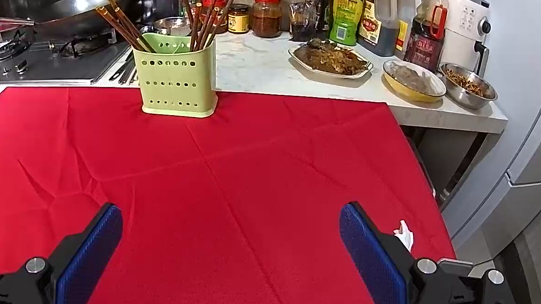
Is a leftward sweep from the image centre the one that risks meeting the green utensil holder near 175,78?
yes
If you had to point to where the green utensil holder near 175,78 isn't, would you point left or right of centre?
right
